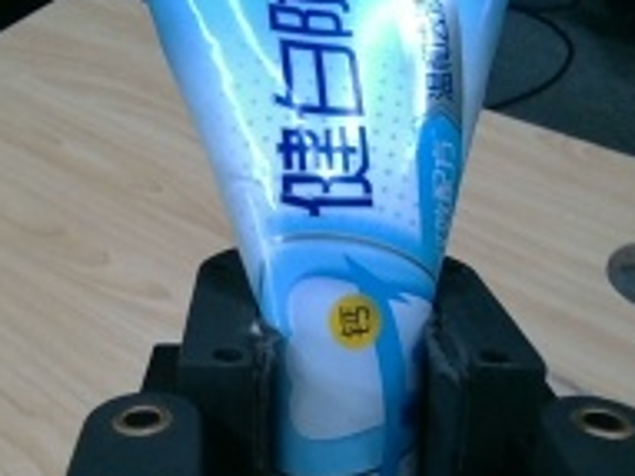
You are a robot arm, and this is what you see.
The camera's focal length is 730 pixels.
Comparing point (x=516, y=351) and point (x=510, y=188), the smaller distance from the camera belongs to point (x=516, y=351).
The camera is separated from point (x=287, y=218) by 8.6 cm.
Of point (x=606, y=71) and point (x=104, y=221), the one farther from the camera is point (x=606, y=71).
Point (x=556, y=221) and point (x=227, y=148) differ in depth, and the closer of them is point (x=227, y=148).
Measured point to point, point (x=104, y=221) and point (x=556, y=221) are 26.3 cm apart.
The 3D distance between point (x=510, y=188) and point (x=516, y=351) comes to 36.5 cm.
